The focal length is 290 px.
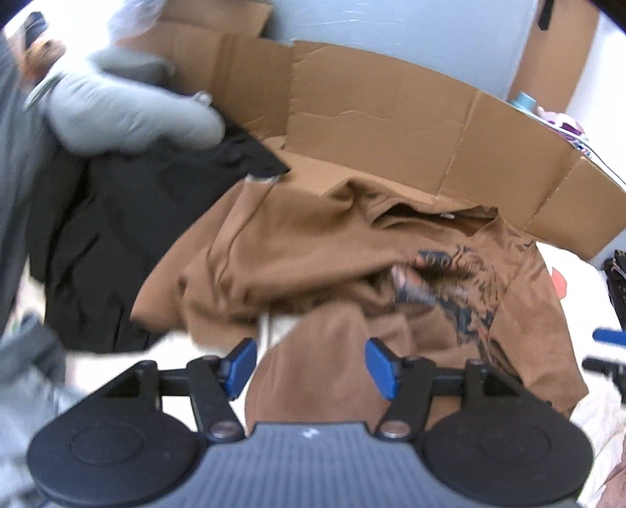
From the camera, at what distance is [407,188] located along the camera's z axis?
0.50 m

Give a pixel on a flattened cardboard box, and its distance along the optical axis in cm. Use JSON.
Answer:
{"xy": [391, 113], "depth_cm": 41.7}

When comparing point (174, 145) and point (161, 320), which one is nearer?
point (161, 320)

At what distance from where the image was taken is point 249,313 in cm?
24.4

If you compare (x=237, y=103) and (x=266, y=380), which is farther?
(x=237, y=103)

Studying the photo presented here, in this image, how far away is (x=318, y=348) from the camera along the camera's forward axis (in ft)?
0.75

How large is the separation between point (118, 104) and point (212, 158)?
127 millimetres

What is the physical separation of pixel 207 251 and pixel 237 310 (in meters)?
0.06

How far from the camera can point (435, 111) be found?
39.1 centimetres

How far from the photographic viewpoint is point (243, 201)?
0.26 meters

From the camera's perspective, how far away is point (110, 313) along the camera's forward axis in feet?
0.76

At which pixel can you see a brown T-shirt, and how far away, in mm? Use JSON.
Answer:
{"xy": [297, 250], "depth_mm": 271}

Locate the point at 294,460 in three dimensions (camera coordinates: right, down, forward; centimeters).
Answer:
(-0.4, 3.8, 5.0)

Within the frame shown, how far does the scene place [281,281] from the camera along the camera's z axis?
0.737 feet

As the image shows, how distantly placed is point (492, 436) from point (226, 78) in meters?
0.54

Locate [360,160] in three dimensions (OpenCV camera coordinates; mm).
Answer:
(88, -212, 499)

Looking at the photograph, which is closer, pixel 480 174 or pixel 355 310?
pixel 355 310

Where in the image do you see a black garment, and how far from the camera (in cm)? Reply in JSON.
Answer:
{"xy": [129, 219], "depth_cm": 24.1}

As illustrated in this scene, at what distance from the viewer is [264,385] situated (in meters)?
0.22

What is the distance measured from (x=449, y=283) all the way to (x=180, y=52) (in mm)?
532
